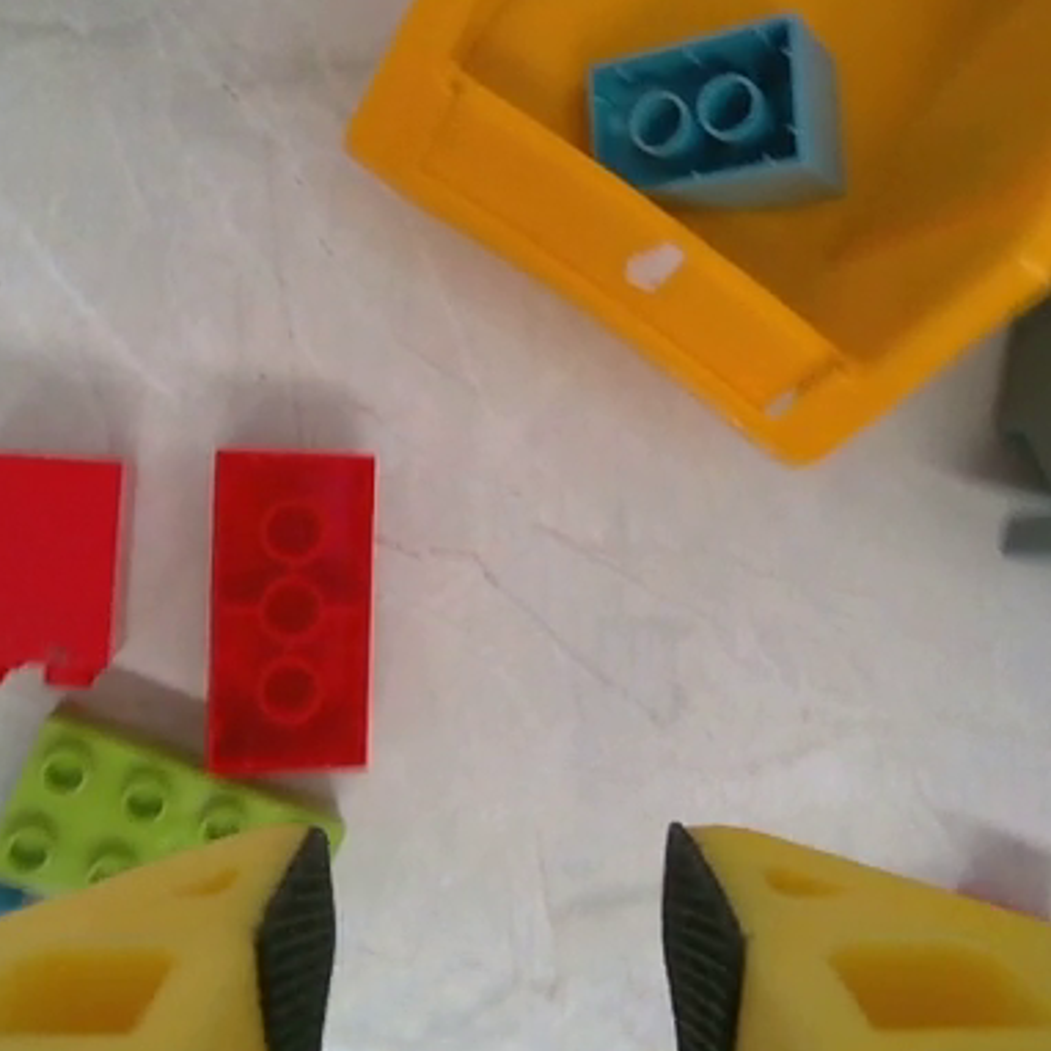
0.7 inches of clearance, enough for the small red lego at x=290, y=678?
No.
Can you estimate how far the small red lego at x=290, y=678 is from the smaller blue brick at x=716, y=119? A rough figure will do. Don't use digits.
Six inches.
What distance is the smaller blue brick at x=716, y=119 from the camera at? A rough figure will do. Don't use digits.
Nine inches.
